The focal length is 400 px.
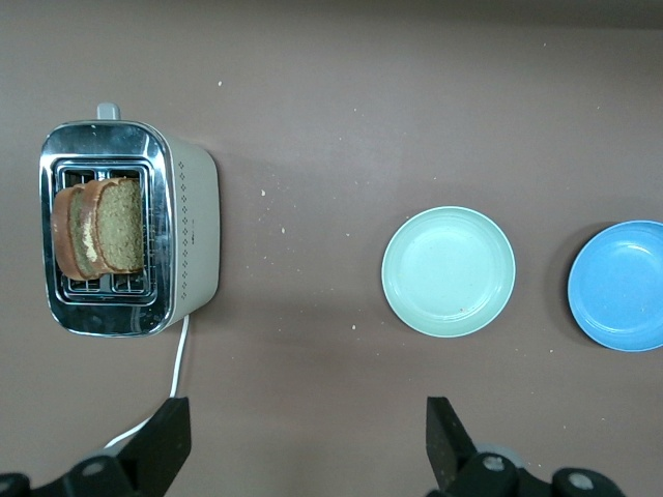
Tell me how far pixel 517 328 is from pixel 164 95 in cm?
65.8

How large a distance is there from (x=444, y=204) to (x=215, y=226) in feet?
1.140

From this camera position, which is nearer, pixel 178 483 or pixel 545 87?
pixel 545 87

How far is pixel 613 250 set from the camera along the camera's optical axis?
0.602 m

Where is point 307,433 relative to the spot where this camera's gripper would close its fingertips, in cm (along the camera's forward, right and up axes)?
(49.5, -3.5, -23.5)

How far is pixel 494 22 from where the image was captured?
0.585 meters

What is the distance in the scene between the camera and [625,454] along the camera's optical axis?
2.104ft

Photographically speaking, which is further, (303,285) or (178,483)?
(178,483)

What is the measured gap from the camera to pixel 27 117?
62.5cm

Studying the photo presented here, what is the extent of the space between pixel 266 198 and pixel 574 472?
22.32 inches

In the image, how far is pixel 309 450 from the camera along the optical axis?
662 millimetres

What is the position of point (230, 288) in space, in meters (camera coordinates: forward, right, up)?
(0.639, -0.166, -0.056)

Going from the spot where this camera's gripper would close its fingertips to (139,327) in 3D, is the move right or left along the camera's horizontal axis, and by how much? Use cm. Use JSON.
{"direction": "left", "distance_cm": 21.6}

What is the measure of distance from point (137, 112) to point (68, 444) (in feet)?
1.864

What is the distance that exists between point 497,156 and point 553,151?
8.4 cm

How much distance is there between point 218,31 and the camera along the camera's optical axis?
23.65 inches

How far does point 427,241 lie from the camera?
612 mm

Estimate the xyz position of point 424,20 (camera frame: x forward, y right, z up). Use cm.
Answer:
(58.9, 13.2, 34.5)

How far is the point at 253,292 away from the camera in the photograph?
0.638 metres

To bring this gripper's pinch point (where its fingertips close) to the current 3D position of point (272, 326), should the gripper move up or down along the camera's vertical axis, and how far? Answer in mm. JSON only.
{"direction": "down", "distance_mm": 56}

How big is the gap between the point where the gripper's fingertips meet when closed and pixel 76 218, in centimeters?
38.0

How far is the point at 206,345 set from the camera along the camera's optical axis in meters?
0.650

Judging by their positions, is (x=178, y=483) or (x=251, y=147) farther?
(x=178, y=483)

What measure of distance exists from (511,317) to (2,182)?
836 millimetres

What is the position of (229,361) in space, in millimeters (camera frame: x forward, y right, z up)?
(652, -171, -177)
